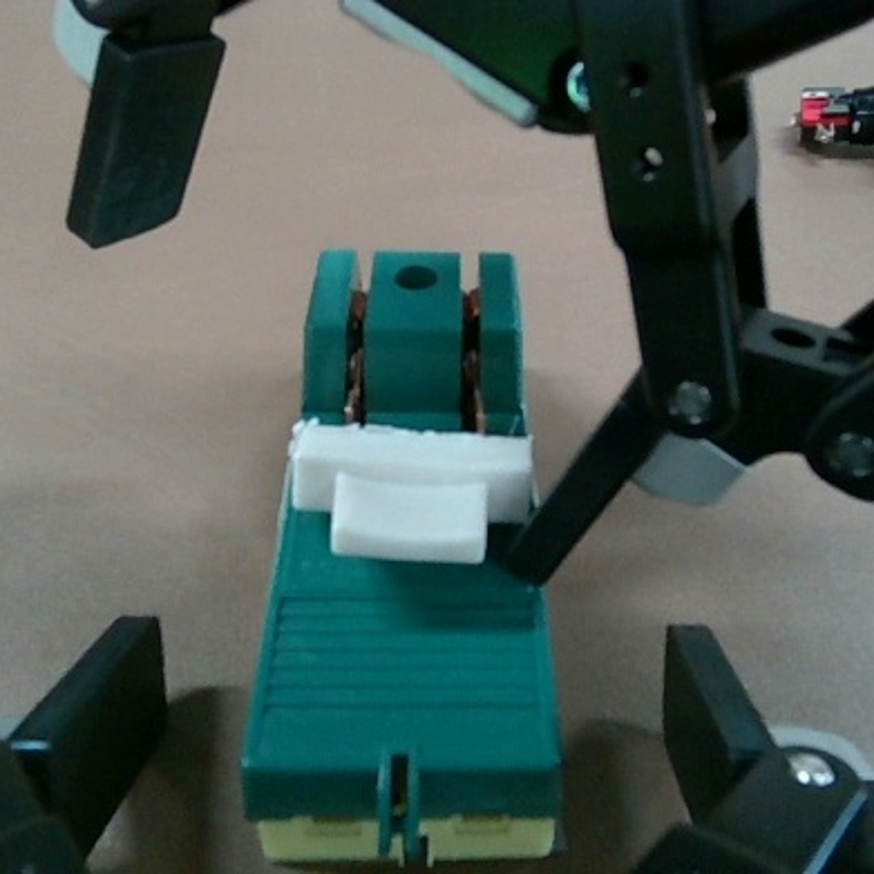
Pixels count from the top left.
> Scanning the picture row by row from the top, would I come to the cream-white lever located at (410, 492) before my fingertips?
yes
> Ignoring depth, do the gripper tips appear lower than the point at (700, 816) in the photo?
no
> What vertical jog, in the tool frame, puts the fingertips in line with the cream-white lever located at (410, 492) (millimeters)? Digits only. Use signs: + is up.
43
